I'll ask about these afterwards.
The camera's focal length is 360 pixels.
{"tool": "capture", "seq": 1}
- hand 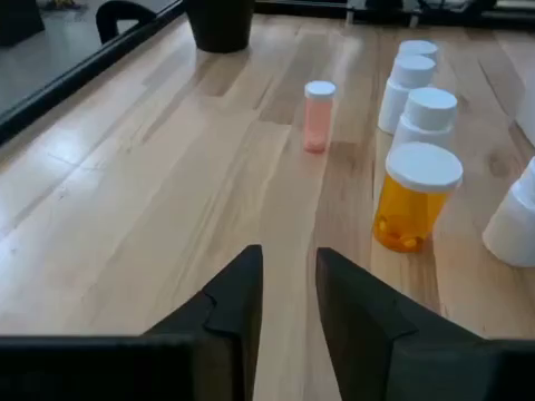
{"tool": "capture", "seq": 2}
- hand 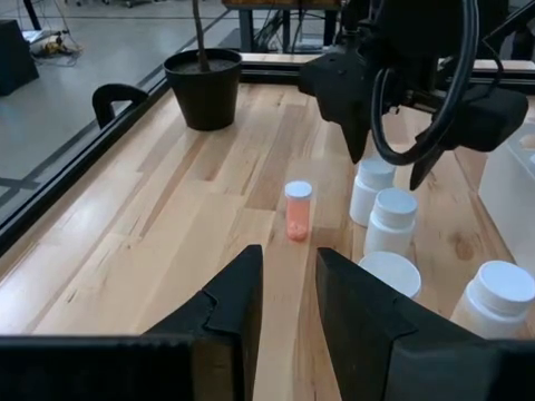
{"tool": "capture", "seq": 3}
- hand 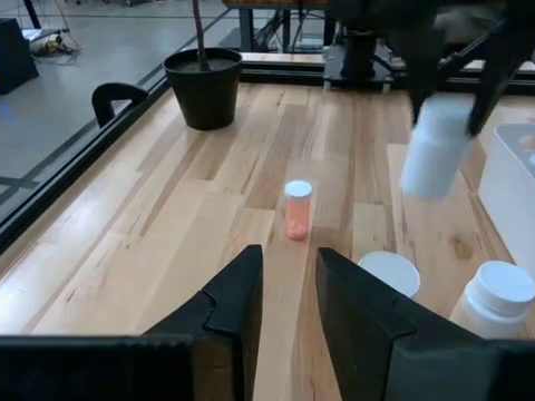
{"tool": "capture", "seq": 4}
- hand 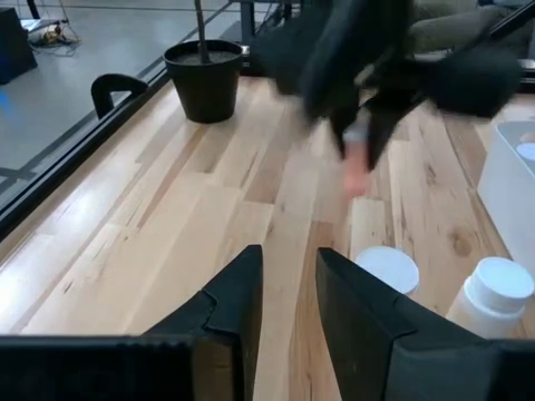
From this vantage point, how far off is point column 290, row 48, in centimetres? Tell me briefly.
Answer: Point column 290, row 48 is at a depth of 20.8 cm.
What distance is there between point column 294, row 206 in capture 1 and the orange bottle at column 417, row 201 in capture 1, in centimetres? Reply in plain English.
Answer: Straight-line distance, point column 294, row 206 in capture 1 to the orange bottle at column 417, row 201 in capture 1: 9.9 cm.
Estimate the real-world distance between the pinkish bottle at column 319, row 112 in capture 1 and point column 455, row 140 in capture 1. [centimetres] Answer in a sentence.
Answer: Taking depth into account, the pinkish bottle at column 319, row 112 in capture 1 and point column 455, row 140 in capture 1 are 14.9 cm apart.
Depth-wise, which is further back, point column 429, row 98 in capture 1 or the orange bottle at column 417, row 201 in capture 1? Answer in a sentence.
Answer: Looking at point column 429, row 98 in capture 1 and the orange bottle at column 417, row 201 in capture 1, the one further back is point column 429, row 98 in capture 1.
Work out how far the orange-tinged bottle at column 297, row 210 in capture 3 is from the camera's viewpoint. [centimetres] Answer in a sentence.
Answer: Measured from the camera, the orange-tinged bottle at column 297, row 210 in capture 3 is 35.3 cm away.
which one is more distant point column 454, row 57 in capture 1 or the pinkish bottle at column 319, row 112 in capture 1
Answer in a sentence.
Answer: Depth comparison of point column 454, row 57 in capture 1 and the pinkish bottle at column 319, row 112 in capture 1: the farther is point column 454, row 57 in capture 1.
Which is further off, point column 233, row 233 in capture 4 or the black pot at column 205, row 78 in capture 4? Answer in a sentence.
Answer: Between point column 233, row 233 in capture 4 and the black pot at column 205, row 78 in capture 4, the more distant from the lens is the black pot at column 205, row 78 in capture 4.
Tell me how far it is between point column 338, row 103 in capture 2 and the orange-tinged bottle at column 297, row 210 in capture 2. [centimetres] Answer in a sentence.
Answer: The distance separating point column 338, row 103 in capture 2 and the orange-tinged bottle at column 297, row 210 in capture 2 is roughly 11.5 cm.
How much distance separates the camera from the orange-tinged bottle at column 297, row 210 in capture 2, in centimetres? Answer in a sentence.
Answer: Relative to the camera, the orange-tinged bottle at column 297, row 210 in capture 2 sits at a depth of 35.3 cm.
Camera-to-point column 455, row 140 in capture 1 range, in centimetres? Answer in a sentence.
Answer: The distance from the camera to point column 455, row 140 in capture 1 is 35.9 cm.
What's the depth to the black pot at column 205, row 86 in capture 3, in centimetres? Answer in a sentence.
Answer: The black pot at column 205, row 86 in capture 3 has a depth from the camera of 51.8 cm.
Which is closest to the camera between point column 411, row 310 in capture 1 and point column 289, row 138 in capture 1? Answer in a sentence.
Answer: Measured from the camera, the closer of point column 411, row 310 in capture 1 and point column 289, row 138 in capture 1 is point column 411, row 310 in capture 1.
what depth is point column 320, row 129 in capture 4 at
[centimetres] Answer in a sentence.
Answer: The distance between the camera and point column 320, row 129 in capture 4 comes out to 55.1 cm.
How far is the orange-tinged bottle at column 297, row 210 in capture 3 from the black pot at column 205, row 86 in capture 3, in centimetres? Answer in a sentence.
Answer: The direct distance between the orange-tinged bottle at column 297, row 210 in capture 3 and the black pot at column 205, row 86 in capture 3 works out to 26.7 cm.
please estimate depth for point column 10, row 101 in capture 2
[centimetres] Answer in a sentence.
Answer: Point column 10, row 101 in capture 2 appears at a camera distance of 282.0 cm.
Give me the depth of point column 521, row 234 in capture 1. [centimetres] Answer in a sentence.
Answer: The camera is separated from point column 521, row 234 in capture 1 by 23.1 cm.
